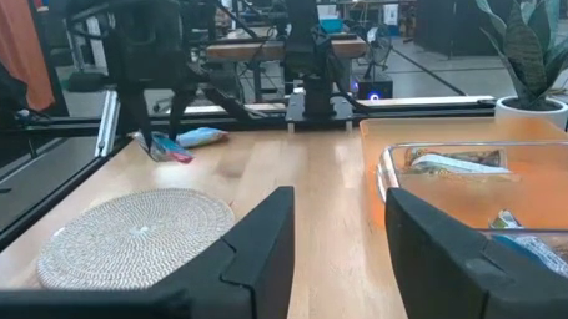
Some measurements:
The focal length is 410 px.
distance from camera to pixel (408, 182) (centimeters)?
39.6 centimeters.

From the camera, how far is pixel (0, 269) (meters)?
Roughly 0.404 meters.

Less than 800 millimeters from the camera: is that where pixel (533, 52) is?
yep

